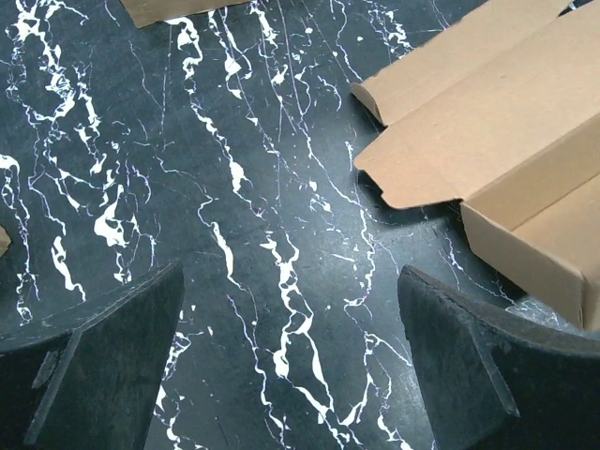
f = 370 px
The separation between the fingertips and the cardboard seen at column 494, row 130 measures 8.4 inches.
